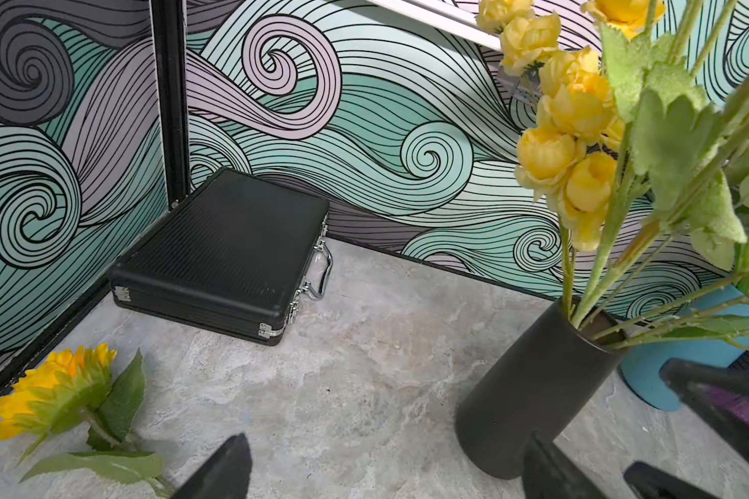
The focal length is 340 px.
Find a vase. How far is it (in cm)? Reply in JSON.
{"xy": [533, 392], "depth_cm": 34.8}
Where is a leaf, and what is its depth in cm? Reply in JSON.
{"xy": [125, 466], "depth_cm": 29.4}
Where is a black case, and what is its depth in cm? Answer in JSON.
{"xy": [213, 271], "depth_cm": 43.9}
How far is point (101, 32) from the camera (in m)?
0.41
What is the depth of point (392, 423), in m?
0.42
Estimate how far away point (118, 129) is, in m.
0.47
